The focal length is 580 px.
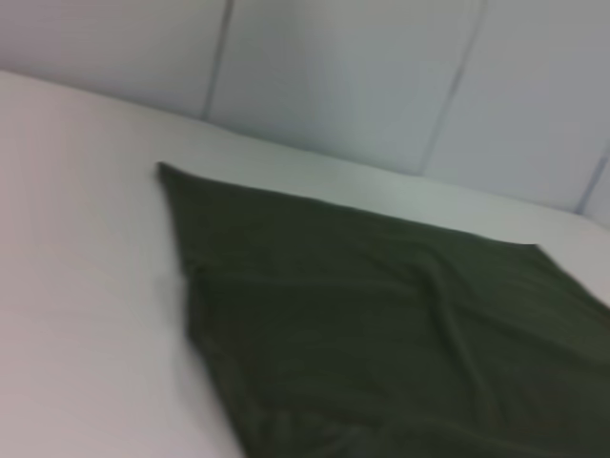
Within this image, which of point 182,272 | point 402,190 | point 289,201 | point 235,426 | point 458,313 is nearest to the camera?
point 235,426

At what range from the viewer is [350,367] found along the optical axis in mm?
392

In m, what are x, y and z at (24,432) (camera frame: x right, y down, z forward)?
(-0.122, 0.089, 0.261)

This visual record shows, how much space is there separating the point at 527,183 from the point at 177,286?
0.898m

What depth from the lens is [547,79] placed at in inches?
41.18

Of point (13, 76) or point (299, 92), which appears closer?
point (13, 76)

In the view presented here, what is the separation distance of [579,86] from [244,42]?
0.623 metres

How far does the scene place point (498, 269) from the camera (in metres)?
0.695

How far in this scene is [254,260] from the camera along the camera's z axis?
501 millimetres

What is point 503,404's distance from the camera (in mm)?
411

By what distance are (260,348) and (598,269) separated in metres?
0.652

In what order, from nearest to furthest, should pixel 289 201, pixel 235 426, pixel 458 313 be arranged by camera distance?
pixel 235 426 < pixel 458 313 < pixel 289 201

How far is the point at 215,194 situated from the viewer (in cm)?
62.5

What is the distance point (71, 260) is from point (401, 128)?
709mm

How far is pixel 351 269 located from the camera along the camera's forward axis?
0.552m

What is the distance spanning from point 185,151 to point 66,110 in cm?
15.6

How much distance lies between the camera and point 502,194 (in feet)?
3.690

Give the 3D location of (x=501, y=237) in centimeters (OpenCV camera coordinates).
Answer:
(29.4, 0.6, 84.7)

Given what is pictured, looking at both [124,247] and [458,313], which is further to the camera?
[458,313]

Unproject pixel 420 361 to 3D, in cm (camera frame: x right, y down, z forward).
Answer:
(9.0, 9.5, 43.1)

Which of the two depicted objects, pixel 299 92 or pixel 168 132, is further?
pixel 299 92

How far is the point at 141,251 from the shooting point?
18.02 inches

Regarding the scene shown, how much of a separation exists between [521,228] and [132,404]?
2.546ft
